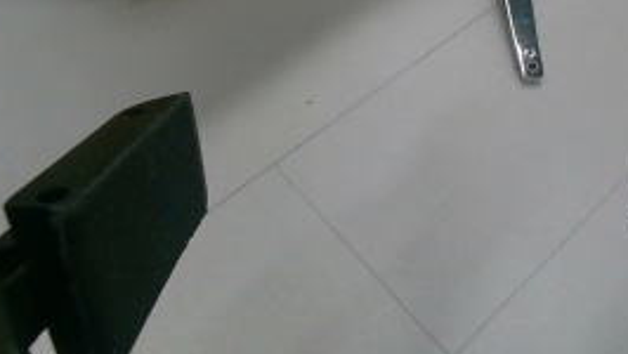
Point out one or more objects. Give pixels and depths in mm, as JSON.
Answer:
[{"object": "nail clipper", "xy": [522, 36], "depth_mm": 206}]

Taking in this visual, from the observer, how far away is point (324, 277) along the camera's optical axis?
0.173 meters

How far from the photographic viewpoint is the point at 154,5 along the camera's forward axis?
9.28 inches

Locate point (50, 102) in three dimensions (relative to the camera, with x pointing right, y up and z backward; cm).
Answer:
(-10.2, 2.9, -21.6)

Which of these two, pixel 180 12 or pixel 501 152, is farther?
pixel 180 12

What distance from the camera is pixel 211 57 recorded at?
22.0 centimetres

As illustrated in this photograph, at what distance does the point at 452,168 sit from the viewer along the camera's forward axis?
0.188 meters

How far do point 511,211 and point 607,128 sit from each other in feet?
0.187

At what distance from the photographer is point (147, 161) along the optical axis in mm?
84

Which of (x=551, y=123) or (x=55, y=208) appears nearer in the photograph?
(x=55, y=208)

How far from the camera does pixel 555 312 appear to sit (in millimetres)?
161

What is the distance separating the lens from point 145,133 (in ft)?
0.279

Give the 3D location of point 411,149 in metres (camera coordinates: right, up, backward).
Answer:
(0.038, 0.010, -0.193)

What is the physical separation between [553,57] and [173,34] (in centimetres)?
16.3

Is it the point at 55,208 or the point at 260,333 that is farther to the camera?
the point at 260,333

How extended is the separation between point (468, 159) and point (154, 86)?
0.128m

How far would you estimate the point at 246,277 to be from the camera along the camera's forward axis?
0.577 feet

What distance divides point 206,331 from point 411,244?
7.2cm
